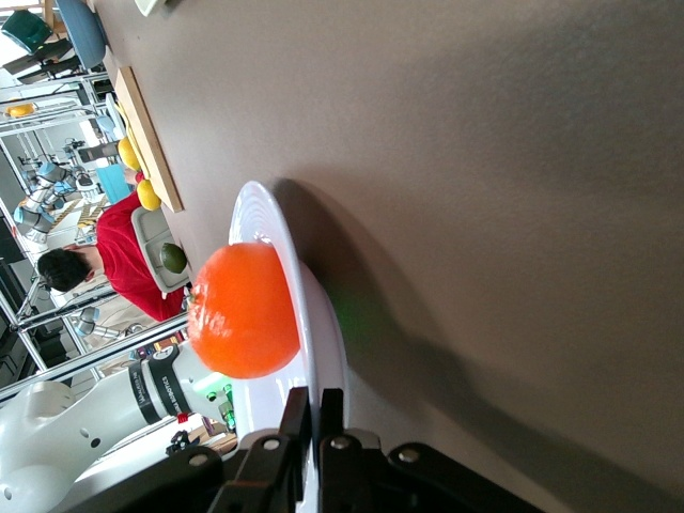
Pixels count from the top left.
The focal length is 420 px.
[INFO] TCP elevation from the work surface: 42 mm.
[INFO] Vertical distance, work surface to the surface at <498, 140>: 0 mm.
